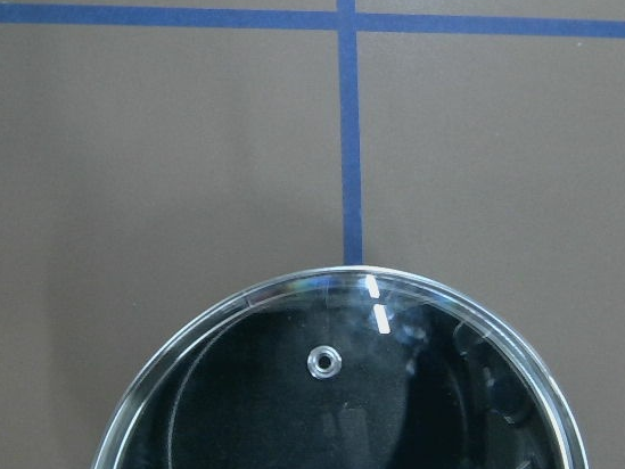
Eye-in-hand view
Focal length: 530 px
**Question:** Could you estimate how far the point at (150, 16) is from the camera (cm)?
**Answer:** 26.9 centimetres

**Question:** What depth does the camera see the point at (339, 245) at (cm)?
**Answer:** 27.2 centimetres

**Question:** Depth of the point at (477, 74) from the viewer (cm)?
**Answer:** 28.4 centimetres

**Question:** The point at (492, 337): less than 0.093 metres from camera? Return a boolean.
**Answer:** false

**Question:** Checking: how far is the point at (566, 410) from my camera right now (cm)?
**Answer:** 20.4 centimetres

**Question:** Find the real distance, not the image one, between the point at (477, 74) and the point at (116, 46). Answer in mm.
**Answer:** 188 millimetres

